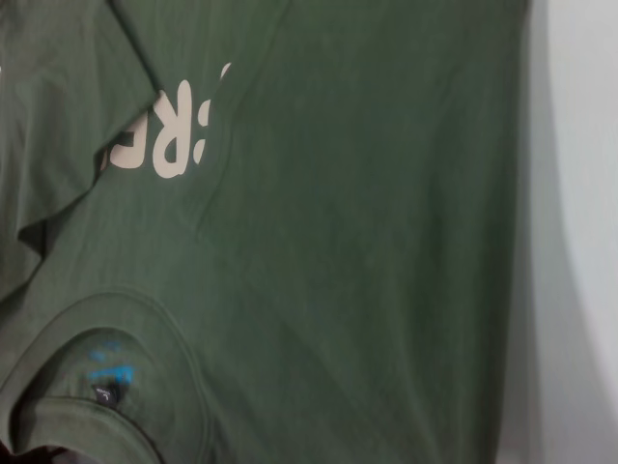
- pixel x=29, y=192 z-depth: 16 in
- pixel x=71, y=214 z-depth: 16 in
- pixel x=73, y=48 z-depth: 15 in
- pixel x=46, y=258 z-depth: 17 in
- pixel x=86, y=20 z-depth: 15 in
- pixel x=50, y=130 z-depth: 15 in
